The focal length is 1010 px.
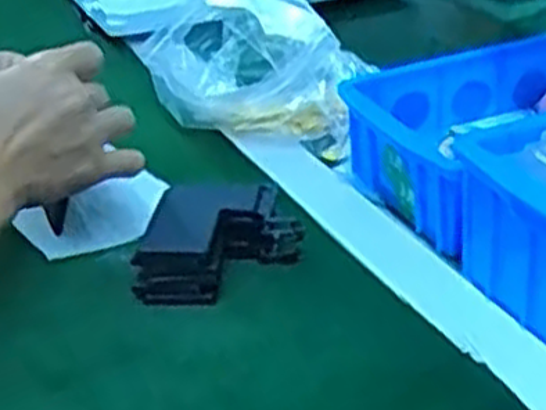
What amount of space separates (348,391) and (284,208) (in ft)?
0.490

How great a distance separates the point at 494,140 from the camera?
51.2cm

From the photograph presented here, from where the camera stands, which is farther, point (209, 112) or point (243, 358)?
point (209, 112)

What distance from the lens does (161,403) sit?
0.454 meters

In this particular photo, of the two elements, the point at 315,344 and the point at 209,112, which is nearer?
the point at 315,344

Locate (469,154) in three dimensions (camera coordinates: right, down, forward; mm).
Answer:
(101, -26, 513)

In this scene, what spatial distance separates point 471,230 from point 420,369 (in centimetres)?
9.0

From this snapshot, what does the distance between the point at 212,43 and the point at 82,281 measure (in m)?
0.261

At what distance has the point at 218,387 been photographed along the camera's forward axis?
1.521 feet

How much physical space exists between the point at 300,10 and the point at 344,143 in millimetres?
95

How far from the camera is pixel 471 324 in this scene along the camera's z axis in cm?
50.5

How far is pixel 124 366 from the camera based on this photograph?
1.599ft

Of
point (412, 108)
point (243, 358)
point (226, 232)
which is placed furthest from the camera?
point (412, 108)

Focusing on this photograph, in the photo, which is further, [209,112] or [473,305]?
[209,112]

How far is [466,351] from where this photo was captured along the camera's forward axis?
47.8cm

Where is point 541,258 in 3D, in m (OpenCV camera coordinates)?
(0.126, 0.025, 0.469)

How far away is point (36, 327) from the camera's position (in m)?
0.511

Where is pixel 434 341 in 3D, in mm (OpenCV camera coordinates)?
(79, 67, 488)

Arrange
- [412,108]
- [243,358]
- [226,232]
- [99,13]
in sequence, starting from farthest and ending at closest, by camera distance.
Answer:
[99,13], [412,108], [226,232], [243,358]

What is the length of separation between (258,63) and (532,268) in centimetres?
34.4

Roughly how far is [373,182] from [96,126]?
18.3cm

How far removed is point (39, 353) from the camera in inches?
19.38

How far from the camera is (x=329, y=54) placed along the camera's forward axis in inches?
27.49
